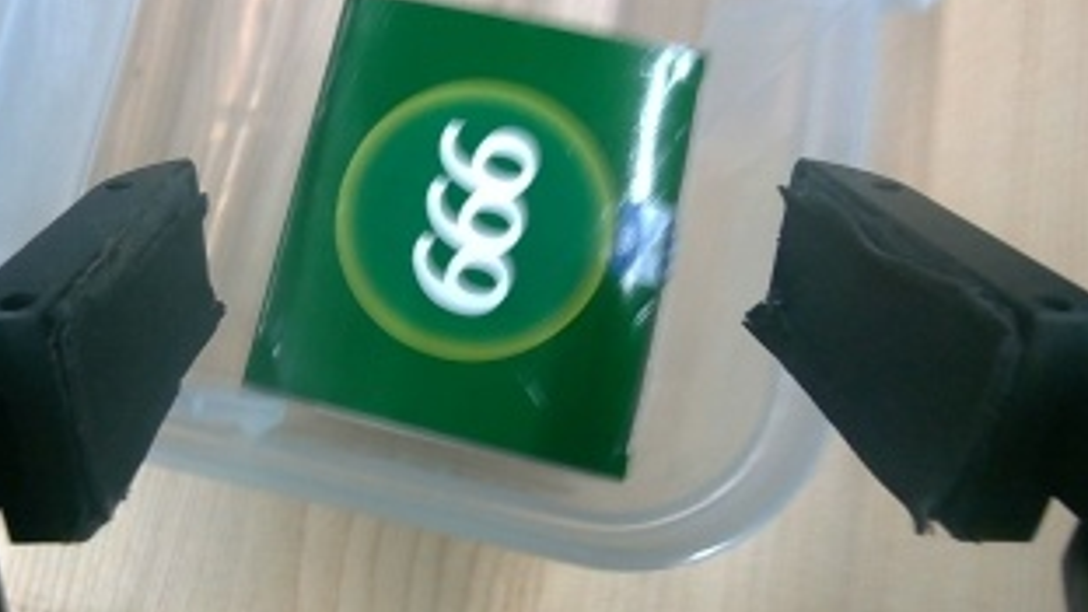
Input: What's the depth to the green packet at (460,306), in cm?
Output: around 14.9cm
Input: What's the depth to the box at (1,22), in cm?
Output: around 25.1cm
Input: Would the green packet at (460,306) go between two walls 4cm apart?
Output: no
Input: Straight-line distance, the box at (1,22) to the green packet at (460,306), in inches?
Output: around 7.9in
